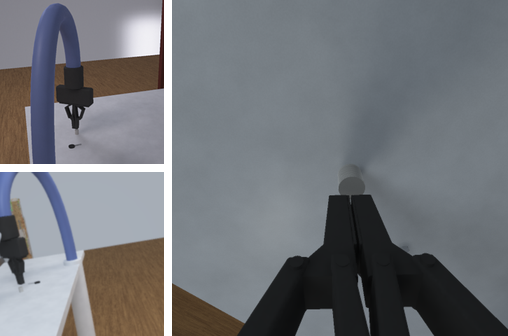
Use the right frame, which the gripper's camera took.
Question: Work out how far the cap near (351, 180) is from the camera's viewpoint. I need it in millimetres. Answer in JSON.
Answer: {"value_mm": 118}

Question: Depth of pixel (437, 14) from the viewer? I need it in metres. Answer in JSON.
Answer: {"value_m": 0.100}

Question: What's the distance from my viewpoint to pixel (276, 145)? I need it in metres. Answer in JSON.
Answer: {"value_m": 0.125}

